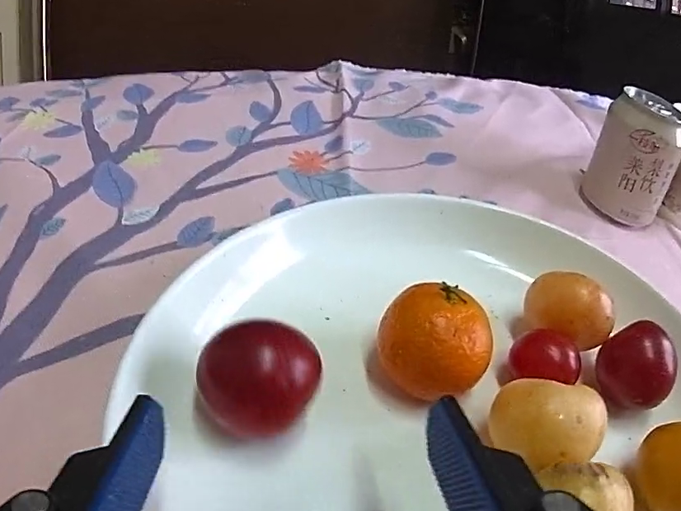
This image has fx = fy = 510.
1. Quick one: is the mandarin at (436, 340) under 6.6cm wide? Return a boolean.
True
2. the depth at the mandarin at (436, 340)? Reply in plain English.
Its depth is about 17.3cm.
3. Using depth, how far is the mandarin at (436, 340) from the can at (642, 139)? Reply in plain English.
~23.8cm
